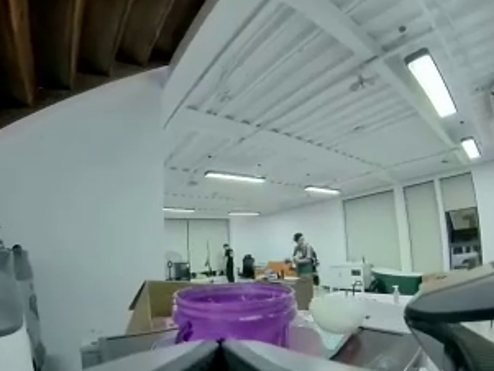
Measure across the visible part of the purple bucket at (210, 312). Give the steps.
Physical size ≈ 14.6 cm
Edges: (174, 315), (294, 315)
Size in the image = 294 − 174 = 120 px
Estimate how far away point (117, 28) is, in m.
1.079
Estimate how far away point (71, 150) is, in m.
1.385
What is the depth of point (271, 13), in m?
1.384
